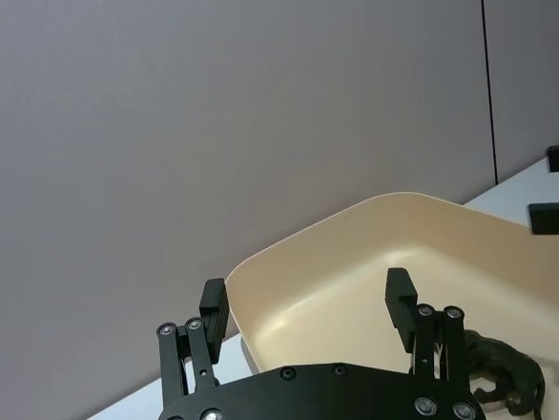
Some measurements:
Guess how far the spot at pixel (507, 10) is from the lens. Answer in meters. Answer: 0.494 meters
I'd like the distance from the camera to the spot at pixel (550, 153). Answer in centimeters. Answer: 27.4 centimeters
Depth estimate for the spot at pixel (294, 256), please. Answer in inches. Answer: 15.8 inches
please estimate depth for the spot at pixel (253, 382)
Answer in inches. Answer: 4.7 inches
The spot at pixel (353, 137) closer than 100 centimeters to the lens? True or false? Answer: true
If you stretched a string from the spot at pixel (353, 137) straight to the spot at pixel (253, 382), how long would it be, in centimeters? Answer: 34.3 centimeters
